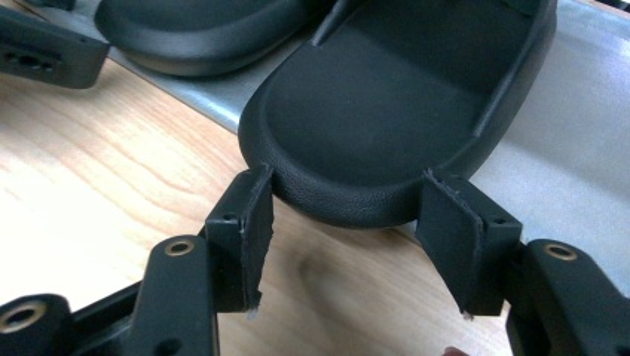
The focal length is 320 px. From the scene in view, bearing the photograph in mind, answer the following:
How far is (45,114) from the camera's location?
0.483 feet

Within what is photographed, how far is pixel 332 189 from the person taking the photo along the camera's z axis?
9.1 cm

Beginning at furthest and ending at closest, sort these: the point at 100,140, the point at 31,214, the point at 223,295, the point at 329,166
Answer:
the point at 100,140, the point at 31,214, the point at 329,166, the point at 223,295

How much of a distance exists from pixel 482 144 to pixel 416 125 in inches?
0.93

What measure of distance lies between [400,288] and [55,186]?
0.142 m

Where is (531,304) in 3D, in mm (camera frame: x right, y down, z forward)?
(41, 24, 61)

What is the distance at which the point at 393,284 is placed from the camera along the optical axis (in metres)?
0.123

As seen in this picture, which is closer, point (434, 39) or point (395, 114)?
point (395, 114)

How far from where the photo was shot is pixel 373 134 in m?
0.114

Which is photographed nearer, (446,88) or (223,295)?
(223,295)

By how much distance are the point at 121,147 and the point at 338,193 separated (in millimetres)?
107

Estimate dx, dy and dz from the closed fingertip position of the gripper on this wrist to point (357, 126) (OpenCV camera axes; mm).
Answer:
(7, -25, 3)

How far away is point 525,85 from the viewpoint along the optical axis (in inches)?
4.74

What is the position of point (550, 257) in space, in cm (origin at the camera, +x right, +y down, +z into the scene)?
(4.4, 1.5, 6.0)

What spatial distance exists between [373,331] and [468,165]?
0.215ft

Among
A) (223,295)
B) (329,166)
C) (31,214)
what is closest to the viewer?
(223,295)

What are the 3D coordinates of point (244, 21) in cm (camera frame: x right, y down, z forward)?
(-3.1, -7.0, 14.3)

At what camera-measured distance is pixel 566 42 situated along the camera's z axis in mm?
229

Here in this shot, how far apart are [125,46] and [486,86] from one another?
0.500 feet

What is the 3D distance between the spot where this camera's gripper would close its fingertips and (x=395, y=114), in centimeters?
3.9

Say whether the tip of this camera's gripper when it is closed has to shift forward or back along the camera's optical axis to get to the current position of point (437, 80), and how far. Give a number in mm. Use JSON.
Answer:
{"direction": "forward", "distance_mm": 28}

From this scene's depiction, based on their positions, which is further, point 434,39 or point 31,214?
point 434,39

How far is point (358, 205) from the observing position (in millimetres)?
90

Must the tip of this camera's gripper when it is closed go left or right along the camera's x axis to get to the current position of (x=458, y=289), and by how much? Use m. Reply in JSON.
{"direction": "right", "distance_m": 0.024}

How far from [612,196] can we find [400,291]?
12.3 centimetres

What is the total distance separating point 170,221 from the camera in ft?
0.414

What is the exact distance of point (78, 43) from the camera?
5.06 inches
